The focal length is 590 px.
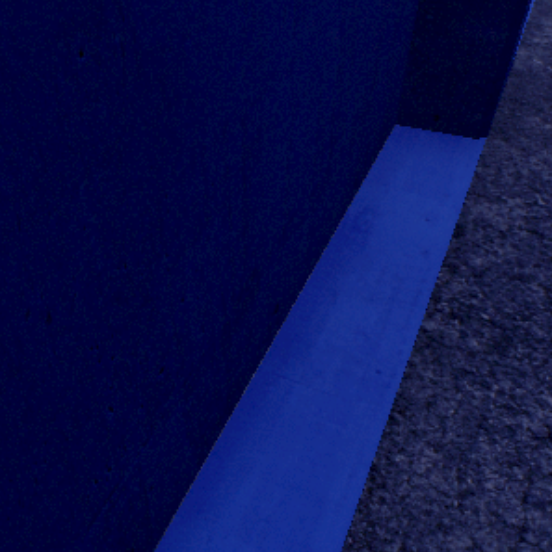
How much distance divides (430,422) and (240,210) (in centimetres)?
110

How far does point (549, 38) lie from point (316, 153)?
11.1 ft

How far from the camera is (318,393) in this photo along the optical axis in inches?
86.8

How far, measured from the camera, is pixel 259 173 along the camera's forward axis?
168cm

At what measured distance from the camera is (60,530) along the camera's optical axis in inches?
45.3

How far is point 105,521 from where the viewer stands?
52.8 inches

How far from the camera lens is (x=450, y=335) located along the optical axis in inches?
98.5

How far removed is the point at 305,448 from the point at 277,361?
0.39 metres

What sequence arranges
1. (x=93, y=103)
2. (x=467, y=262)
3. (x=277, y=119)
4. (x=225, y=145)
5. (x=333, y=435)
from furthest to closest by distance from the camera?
(x=467, y=262), (x=333, y=435), (x=277, y=119), (x=225, y=145), (x=93, y=103)

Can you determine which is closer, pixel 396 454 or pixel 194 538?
pixel 194 538

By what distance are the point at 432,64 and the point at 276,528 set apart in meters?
2.61

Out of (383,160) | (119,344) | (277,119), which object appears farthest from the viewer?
(383,160)

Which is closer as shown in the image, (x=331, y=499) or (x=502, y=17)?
(x=331, y=499)

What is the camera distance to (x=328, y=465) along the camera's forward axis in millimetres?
1986

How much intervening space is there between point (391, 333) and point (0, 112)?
1.94m

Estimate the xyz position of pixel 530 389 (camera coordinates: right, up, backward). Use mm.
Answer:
(920, -425, -2318)

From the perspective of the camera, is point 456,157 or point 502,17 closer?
point 502,17

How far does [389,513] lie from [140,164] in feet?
4.66

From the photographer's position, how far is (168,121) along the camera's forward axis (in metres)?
1.12

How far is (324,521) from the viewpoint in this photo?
72.6 inches

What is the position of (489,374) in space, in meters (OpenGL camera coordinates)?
(0.79, -0.38, -2.36)

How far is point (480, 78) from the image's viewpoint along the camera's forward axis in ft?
11.0

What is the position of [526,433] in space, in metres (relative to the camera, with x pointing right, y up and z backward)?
(0.85, -0.55, -2.17)
